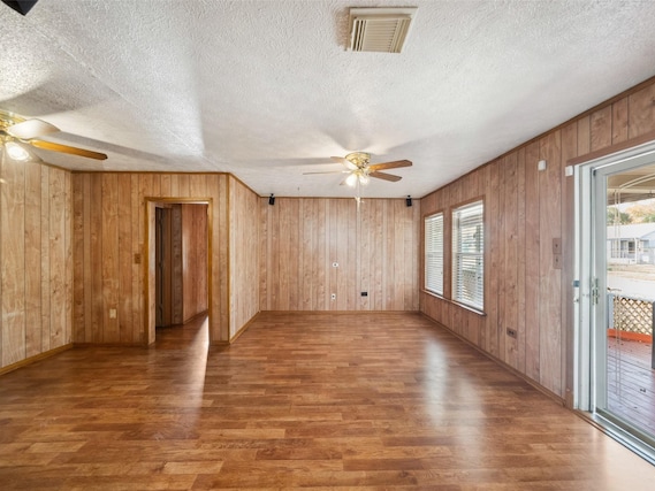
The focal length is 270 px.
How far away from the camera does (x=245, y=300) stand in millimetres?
4843

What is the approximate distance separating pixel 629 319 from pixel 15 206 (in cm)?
657

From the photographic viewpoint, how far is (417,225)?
589 centimetres

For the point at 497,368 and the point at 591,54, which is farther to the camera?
the point at 497,368

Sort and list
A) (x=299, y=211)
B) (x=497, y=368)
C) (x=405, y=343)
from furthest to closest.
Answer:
(x=299, y=211) > (x=405, y=343) > (x=497, y=368)

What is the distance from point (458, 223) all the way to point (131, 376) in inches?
195

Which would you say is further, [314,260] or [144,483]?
[314,260]

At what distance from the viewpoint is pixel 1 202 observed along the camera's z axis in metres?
3.07

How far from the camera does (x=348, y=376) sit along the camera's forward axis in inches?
115

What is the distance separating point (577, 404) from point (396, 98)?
9.64 ft

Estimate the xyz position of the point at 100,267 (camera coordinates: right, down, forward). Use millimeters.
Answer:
(-3328, 321, 3994)

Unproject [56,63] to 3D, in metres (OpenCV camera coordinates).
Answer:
(-1.59, -1.07, 1.60)

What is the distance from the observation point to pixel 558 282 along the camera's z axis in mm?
2420

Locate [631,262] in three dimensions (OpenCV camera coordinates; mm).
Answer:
(2454, 139, 2138)

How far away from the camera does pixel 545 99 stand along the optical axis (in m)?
1.95

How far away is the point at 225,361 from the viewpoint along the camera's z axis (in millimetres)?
3350

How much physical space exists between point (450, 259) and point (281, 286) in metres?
3.41

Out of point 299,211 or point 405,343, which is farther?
point 299,211

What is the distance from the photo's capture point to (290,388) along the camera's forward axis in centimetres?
270

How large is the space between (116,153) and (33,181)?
4.30ft

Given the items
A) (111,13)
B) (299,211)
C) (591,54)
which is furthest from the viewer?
(299,211)

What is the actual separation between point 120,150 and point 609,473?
4.99m

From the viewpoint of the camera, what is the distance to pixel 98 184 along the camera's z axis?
397 cm
